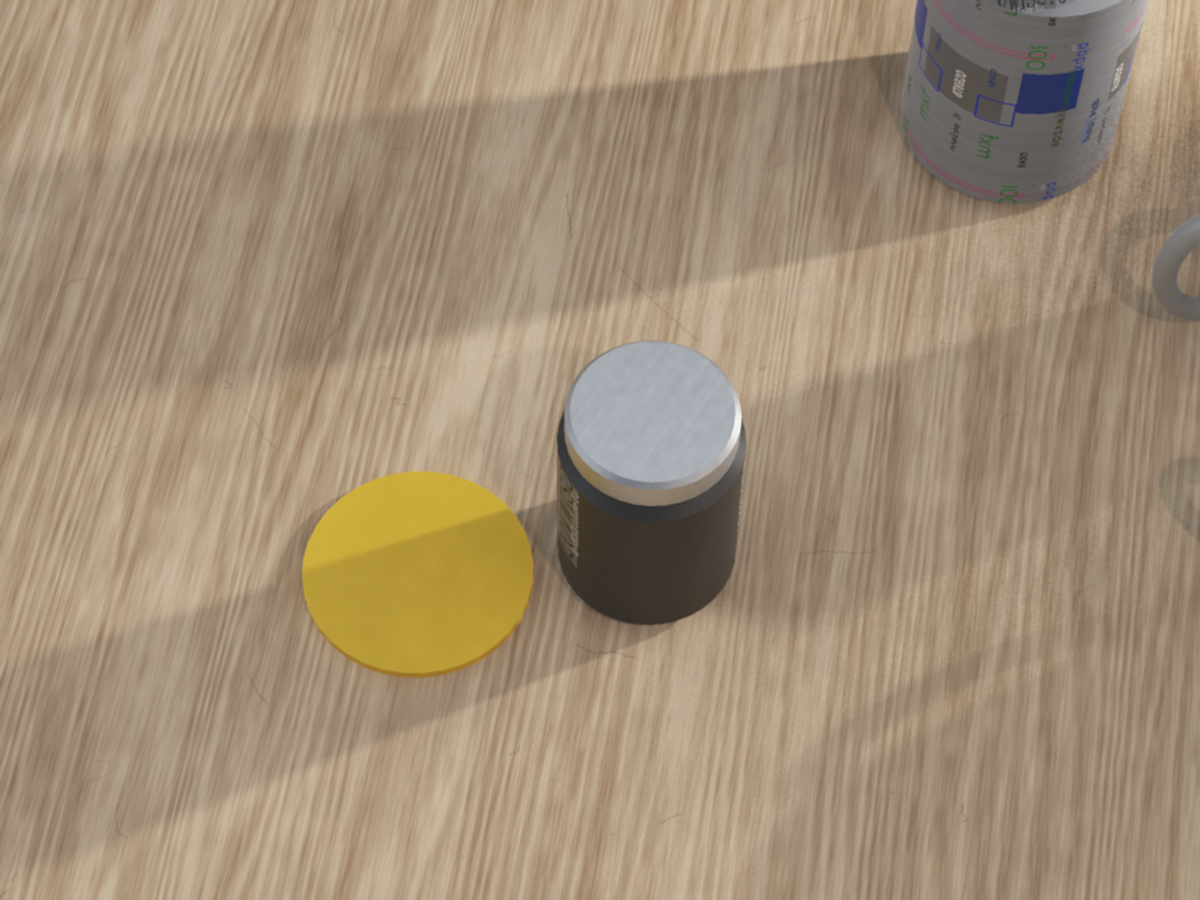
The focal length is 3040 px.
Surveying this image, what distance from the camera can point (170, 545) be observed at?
116.8cm

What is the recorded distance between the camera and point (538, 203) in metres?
1.25

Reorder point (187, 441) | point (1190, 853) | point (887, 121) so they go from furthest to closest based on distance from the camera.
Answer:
point (887, 121) > point (187, 441) > point (1190, 853)

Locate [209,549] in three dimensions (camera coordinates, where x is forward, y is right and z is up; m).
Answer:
(1.167, -0.150, -0.038)

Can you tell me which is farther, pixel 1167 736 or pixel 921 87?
pixel 921 87

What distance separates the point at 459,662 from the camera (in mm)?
1138

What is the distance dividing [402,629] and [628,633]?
0.280ft

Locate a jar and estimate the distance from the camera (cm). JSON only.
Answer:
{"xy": [649, 482], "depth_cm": 106.4}

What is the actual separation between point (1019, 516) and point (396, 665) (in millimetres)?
249

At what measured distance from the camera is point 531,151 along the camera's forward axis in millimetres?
1267

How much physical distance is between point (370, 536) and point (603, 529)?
11.6 cm

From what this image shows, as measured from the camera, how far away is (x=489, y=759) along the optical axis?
1122mm

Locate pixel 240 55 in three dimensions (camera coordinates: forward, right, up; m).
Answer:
(1.292, -0.153, 0.168)

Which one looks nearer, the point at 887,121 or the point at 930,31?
the point at 930,31

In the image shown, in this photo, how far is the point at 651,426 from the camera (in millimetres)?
1076

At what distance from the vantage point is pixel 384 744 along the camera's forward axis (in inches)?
44.27

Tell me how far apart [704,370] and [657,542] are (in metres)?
0.06

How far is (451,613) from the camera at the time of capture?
3.769 feet
